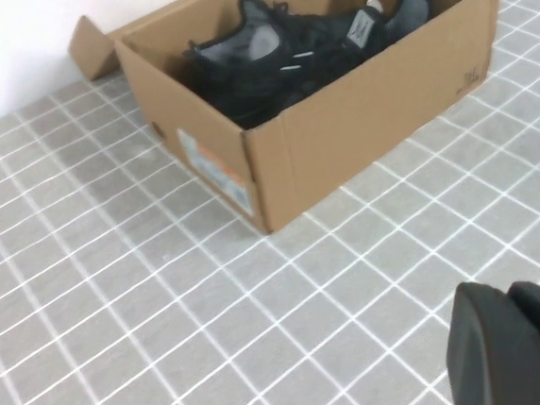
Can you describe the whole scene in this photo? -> An open container with dark items inside sits on a tiled floor, close to a pale wall. Light grout lines form a grid across the floor. Part of a dark gripper shows at the lower right edge.
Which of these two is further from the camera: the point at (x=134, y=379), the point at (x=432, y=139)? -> point at (x=432, y=139)
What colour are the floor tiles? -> The floor tiles are grey.
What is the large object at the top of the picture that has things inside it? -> It is an open cardboard box.
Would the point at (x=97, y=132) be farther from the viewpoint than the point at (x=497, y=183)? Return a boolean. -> true
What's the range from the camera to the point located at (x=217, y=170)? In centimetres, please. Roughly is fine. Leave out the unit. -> 53
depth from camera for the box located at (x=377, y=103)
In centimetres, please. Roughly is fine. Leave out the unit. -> 51
